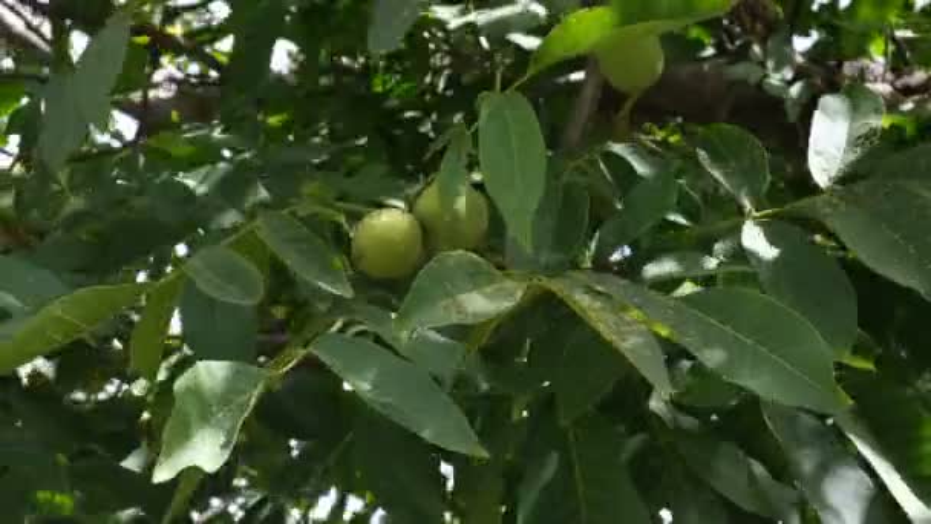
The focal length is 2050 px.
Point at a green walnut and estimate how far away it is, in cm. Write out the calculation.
Pixel: (454, 219)
Opposite edges: (414, 209), (487, 229)
Size in the image = sqrt((487 - 414)^2 + (229 - 209)^2) = 76 px
Real size ≈ 4.6 cm
Depth = focal length * real size / size in the image = 2050 * 4.6 / 76 = 124.1 cm
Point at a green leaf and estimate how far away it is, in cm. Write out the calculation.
Pixel: (743, 339)
Opposite edges: (590, 275), (838, 388)
Size in the image = sqrt((838 - 590)^2 + (388 - 275)^2) = 273 px
Real size ≈ 13.0 cm
Depth = focal length * real size / size in the image = 2050 * 13.0 / 273 = 97.6 cm
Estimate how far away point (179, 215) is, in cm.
127.5
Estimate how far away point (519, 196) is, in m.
1.004
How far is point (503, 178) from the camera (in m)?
1.010
